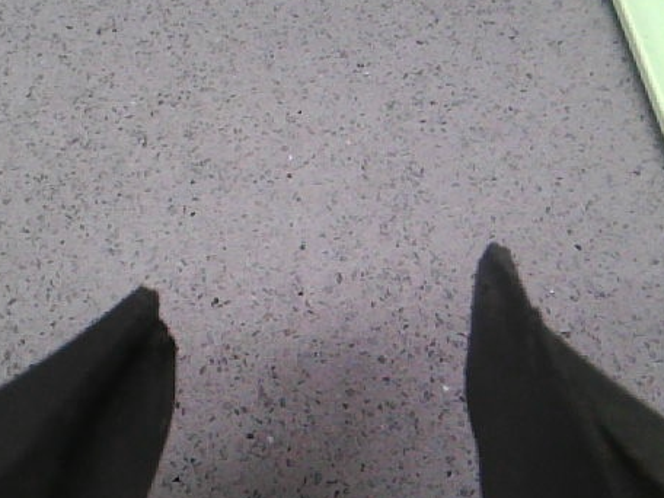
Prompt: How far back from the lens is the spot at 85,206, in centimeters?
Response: 29.5 centimeters or so.

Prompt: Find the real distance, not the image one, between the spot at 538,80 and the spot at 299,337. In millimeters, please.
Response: Around 162 millimeters, point to point.

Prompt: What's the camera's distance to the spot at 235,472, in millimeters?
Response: 260 millimeters.

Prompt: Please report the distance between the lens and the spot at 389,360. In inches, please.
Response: That's 10.9 inches.

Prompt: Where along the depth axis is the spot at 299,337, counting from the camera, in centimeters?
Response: 27.8 centimeters from the camera.

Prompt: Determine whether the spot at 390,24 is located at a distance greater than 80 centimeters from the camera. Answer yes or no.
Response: no

